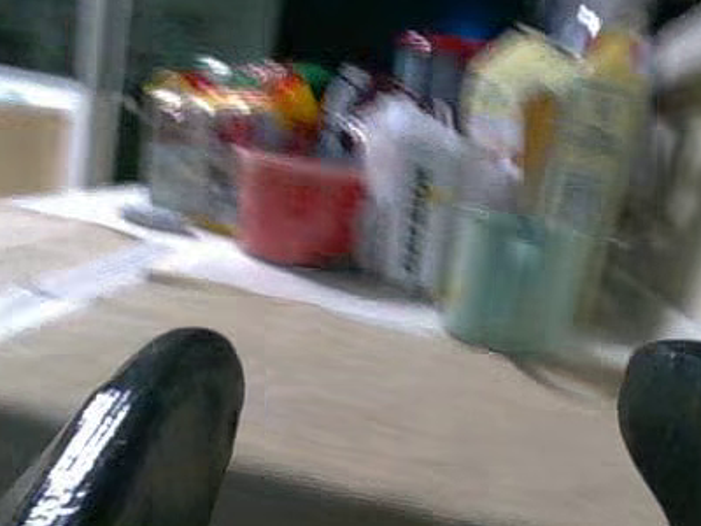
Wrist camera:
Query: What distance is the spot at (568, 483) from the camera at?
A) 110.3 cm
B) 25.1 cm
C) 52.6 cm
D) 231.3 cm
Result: B
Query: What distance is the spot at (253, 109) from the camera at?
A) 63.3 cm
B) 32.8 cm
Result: A
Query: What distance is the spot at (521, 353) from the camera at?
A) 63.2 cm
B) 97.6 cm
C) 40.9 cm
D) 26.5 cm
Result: C
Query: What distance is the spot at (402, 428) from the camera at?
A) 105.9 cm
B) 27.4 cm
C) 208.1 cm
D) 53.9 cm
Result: B
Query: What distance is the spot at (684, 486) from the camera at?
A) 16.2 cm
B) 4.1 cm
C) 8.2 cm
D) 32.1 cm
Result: C
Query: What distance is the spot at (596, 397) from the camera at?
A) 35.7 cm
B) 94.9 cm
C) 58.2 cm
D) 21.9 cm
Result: A
